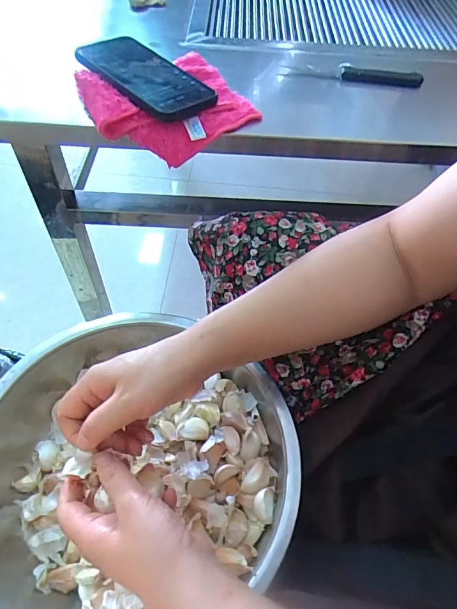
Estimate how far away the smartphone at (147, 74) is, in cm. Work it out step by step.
Opposite edges: (88, 44), (197, 114)
Actual span across the line of sight ≈ 13.4 cm
Apparent span = √((197 - 88)² + (114 - 44)²) = 130 px
Focal length ≈ 410 px
Depth = focal length × actual span / apparent span = 410 × 13.4 / 130 = 42.3 cm
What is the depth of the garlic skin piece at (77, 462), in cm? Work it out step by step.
Opposite edges: (62, 470), (92, 470)
Actual span across the line of sight ≈ 2.3 cm
Apparent span = 92 - 62 = 30 px
Depth = focal length × actual span / apparent span = 410 × 2.3 / 30 = 31.4 cm
